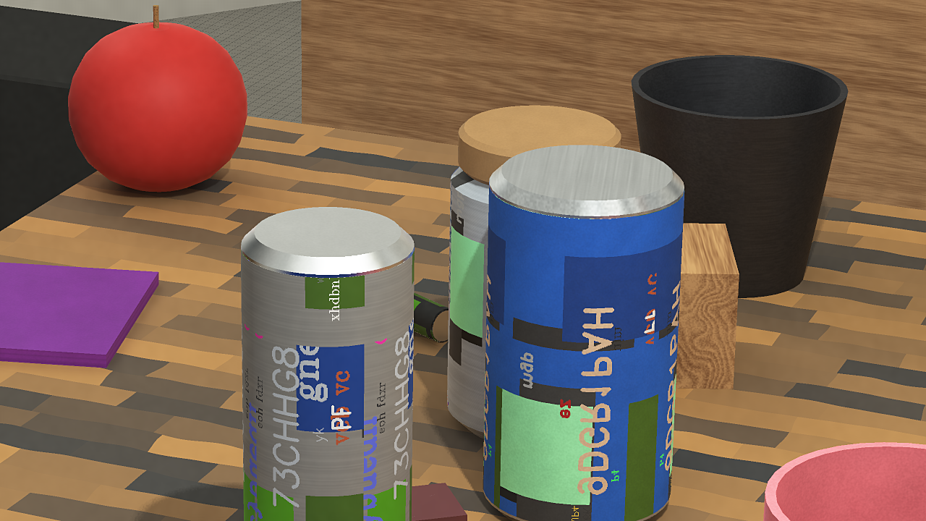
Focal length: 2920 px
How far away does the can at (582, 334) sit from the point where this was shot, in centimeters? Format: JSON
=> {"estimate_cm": 97.2}
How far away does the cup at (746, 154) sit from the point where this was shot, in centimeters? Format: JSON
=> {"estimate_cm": 118.2}
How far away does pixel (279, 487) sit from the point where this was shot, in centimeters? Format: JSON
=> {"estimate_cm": 89.8}
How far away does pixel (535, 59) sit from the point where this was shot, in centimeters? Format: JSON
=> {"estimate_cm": 153.7}
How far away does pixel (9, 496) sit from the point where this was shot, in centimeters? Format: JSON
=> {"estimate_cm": 102.5}
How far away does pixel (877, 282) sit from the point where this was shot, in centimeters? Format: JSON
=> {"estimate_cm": 123.5}
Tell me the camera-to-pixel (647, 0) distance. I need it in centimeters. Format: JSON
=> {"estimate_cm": 150.3}
